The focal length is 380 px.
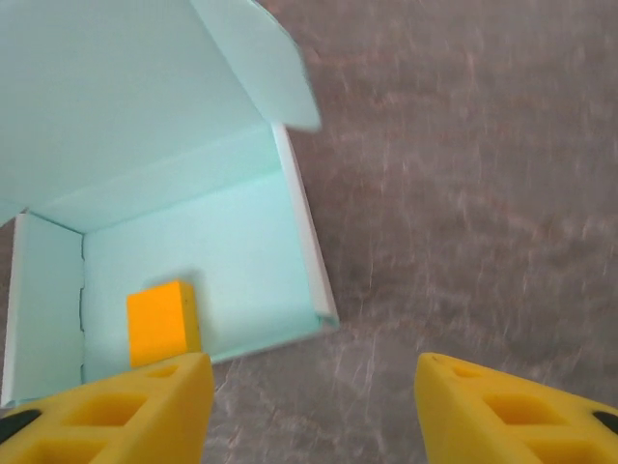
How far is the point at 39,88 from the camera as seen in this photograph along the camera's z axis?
14.5 centimetres

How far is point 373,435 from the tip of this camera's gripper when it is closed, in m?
0.107

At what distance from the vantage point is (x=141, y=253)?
0.230 meters

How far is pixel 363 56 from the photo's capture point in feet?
0.900

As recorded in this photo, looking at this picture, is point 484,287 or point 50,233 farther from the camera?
point 50,233

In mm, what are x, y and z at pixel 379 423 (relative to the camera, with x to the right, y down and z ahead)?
(32, 92, 178)

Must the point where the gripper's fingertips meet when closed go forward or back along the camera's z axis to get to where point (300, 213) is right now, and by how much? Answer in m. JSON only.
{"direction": "forward", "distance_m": 0.077}

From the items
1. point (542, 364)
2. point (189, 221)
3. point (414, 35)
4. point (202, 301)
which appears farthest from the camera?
point (414, 35)

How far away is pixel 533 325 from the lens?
0.604ft

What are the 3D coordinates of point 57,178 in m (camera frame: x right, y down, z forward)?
(-0.131, -0.026, 0.192)

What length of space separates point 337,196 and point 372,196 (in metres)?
0.021

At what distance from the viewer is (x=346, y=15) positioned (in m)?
0.295

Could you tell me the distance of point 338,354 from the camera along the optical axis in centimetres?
19.3

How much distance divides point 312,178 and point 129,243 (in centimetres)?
12.1

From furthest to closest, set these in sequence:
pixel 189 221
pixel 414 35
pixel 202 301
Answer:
pixel 414 35 → pixel 189 221 → pixel 202 301

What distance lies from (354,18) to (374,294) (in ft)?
0.715

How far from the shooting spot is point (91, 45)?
13.6cm

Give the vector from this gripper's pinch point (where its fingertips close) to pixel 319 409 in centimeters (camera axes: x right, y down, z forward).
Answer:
(0.3, 5.3, 9.1)

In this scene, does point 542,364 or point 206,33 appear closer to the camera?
point 206,33

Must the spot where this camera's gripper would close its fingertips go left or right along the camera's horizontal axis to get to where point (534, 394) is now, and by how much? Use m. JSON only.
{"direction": "right", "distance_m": 0.041}

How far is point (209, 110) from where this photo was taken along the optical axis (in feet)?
0.582

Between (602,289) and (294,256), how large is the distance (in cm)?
15.7

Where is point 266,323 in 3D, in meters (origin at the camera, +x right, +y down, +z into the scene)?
(-0.025, 0.050, 0.201)

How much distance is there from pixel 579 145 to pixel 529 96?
0.044 m

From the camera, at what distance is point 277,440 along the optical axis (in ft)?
0.595

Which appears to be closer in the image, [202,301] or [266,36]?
[266,36]

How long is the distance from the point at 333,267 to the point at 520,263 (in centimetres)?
9.9
